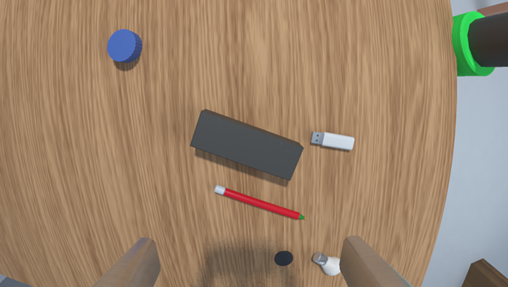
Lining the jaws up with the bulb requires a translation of 9 centimeters right and 14 centimeters down.
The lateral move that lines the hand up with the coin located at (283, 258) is 4 centimeters right.
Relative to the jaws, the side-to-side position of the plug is 9 centimeters right.
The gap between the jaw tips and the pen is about 19 centimeters.
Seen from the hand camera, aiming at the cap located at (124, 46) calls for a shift up.
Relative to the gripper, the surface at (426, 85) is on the right.
